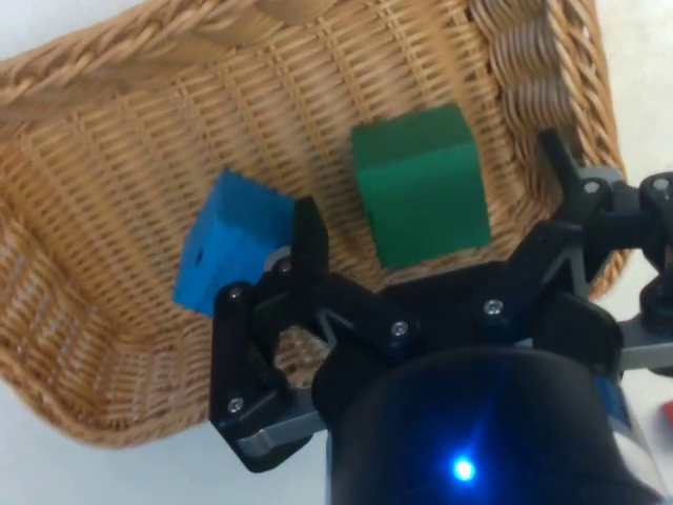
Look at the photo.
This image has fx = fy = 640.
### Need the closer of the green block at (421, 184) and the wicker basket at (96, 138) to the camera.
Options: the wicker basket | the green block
the green block

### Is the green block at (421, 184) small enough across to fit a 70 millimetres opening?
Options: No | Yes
Yes

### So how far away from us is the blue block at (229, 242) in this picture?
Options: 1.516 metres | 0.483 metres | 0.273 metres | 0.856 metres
0.273 metres

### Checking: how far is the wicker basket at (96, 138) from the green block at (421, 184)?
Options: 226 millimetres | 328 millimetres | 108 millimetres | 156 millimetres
156 millimetres

